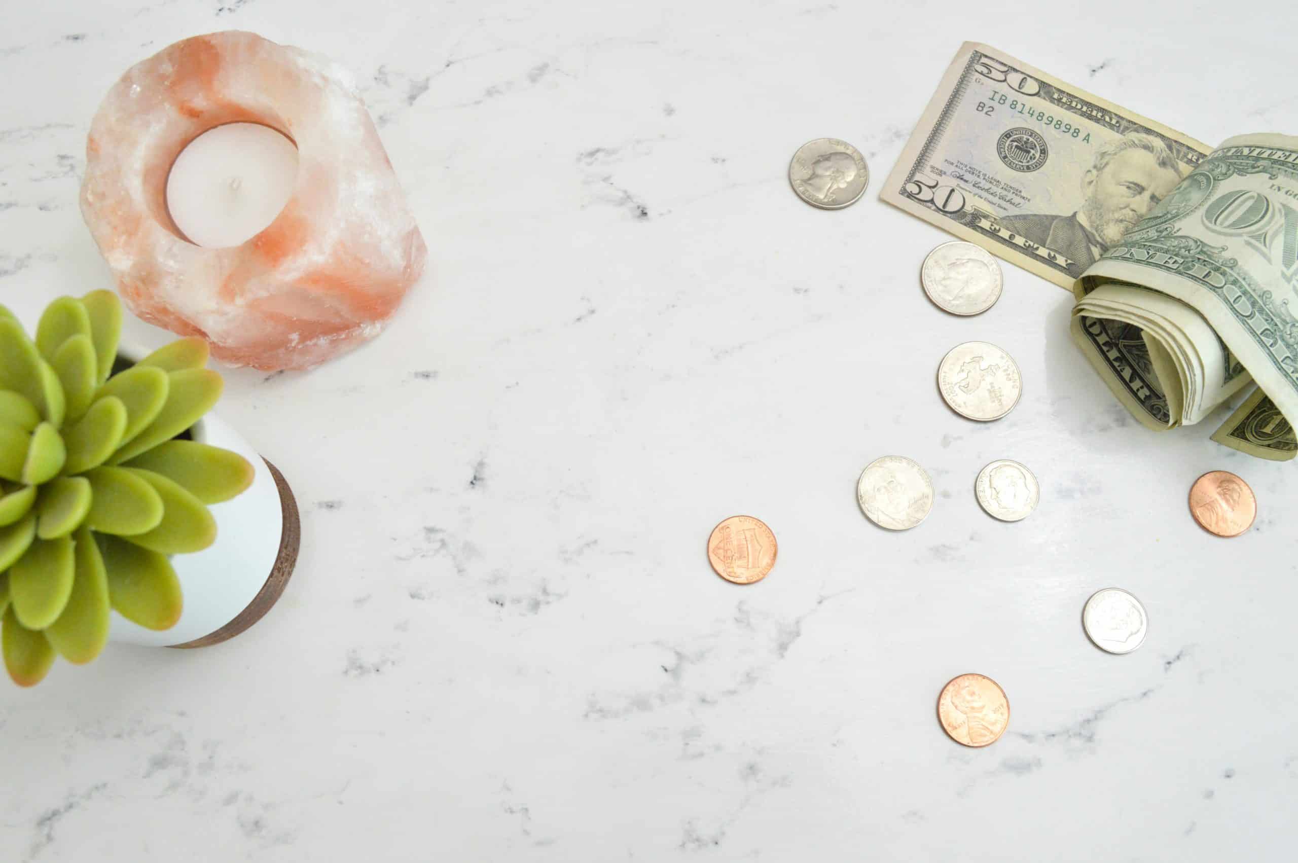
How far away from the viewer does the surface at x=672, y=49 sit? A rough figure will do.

About 0.34 metres.

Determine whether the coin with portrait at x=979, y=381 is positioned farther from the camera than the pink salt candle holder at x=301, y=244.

Yes.

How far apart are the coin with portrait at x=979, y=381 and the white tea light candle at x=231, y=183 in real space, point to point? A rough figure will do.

About 0.22 metres.

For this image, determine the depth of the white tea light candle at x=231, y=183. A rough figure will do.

About 0.28 metres.

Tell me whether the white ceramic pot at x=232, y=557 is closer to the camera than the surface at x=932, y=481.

Yes.

